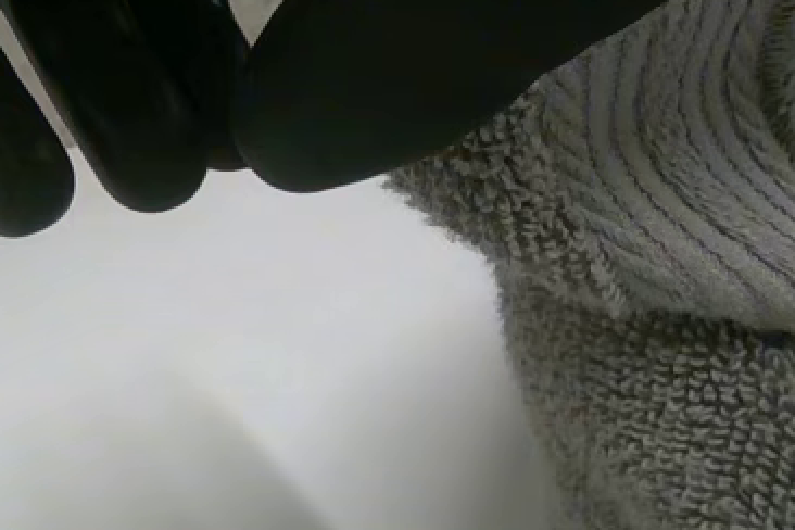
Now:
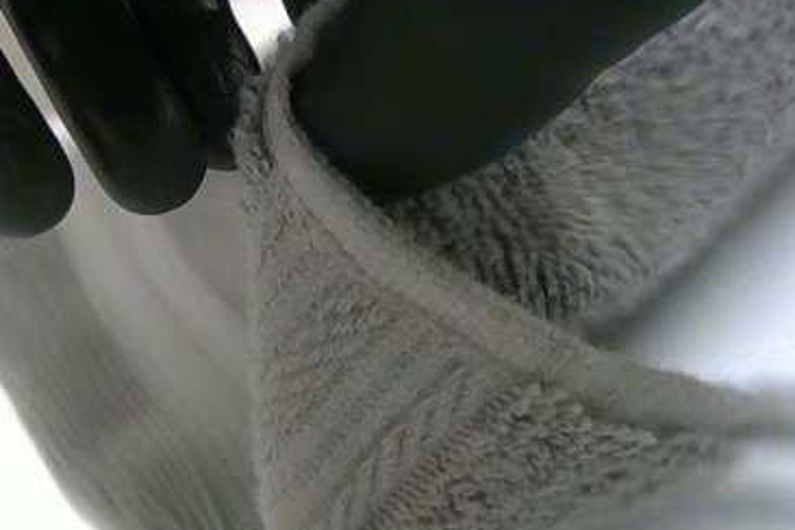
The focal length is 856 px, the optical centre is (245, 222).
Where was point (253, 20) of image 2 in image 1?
hidden
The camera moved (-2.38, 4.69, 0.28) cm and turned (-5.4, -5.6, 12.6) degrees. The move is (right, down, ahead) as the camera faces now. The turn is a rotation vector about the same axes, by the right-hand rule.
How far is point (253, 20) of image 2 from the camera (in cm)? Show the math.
Match in image 1: hidden, so can't triangulate
Depth: about 60.5 cm
